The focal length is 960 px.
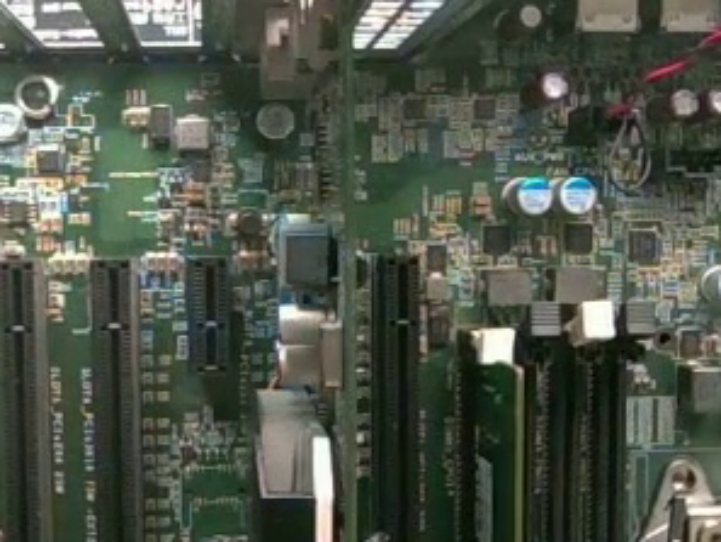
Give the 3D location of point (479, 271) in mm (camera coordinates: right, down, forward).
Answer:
(26, 0, 219)

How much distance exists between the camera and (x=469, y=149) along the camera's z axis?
21.7 centimetres

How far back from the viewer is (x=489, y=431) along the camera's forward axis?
7.89 inches

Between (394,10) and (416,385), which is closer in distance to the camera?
(394,10)

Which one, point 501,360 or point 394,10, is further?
point 501,360

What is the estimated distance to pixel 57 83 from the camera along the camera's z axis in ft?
0.67

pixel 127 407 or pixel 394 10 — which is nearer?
pixel 394 10

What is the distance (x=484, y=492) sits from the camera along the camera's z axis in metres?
0.21

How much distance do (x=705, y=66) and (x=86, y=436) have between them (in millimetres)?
160

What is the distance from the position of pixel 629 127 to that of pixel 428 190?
4.6 cm

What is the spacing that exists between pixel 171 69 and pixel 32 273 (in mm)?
54

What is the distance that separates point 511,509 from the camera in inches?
7.73

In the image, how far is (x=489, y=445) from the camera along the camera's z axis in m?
0.20

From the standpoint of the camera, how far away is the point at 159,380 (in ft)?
0.69

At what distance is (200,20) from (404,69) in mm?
50

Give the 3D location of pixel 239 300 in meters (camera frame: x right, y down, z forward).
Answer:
(-0.027, 0.006, 0.211)

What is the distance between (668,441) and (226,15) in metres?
0.14

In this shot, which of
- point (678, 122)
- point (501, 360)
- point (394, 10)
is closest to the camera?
point (394, 10)

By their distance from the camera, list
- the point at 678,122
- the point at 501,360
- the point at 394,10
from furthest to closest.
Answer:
the point at 678,122 > the point at 501,360 > the point at 394,10

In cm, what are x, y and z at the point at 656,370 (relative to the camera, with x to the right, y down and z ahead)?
(6.7, 2.3, 22.6)

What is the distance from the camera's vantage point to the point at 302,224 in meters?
0.15

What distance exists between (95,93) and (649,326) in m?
0.13

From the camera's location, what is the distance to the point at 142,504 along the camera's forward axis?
0.21 metres
